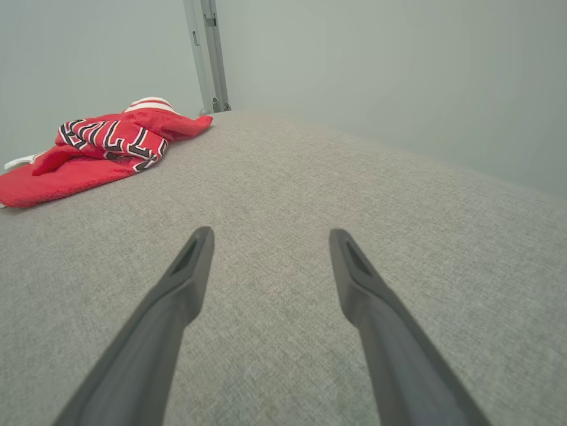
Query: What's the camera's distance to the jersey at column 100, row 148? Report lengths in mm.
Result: 312 millimetres.
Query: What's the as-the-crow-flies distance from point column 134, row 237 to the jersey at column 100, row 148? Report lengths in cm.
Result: Close to 16.3 centimetres.
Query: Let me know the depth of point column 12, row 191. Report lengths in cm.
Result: Depth: 26.0 centimetres.
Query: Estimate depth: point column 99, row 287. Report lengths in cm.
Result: Somewhere near 17.9 centimetres.
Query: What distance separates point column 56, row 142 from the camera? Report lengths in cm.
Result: Around 32.1 centimetres.
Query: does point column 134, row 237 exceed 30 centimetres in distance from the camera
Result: No.
